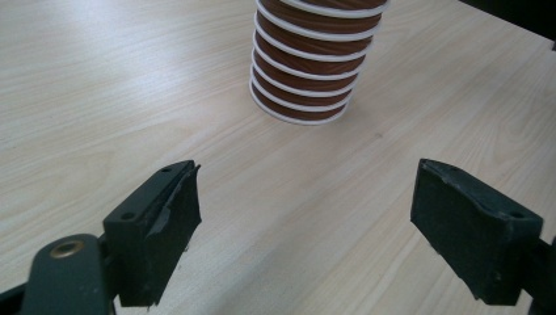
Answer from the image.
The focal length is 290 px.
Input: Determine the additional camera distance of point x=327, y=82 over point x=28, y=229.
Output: Seen from the camera, point x=327, y=82 lies further off than point x=28, y=229 by about 0.050 m.
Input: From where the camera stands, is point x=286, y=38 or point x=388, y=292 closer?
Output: In the depth comparison of point x=286, y=38 and point x=388, y=292, the closer one is point x=388, y=292.
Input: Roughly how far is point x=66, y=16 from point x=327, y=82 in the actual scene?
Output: A straight line from point x=66, y=16 to point x=327, y=82 would be 0.273 m long.
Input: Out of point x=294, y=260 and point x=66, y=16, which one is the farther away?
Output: Comparing point x=66, y=16 and point x=294, y=260, the more distant object is point x=66, y=16.
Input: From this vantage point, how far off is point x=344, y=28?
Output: The distance between the camera and point x=344, y=28 comes out to 0.170 m.
